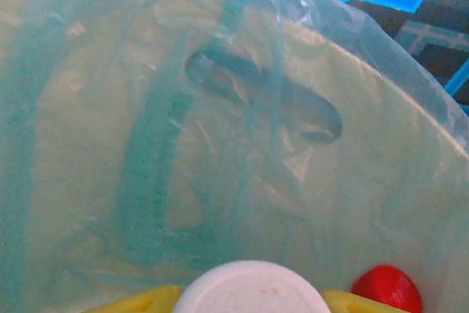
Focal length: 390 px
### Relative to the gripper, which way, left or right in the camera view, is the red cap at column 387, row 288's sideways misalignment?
Right.

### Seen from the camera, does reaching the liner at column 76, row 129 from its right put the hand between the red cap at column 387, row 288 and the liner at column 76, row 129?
Yes.

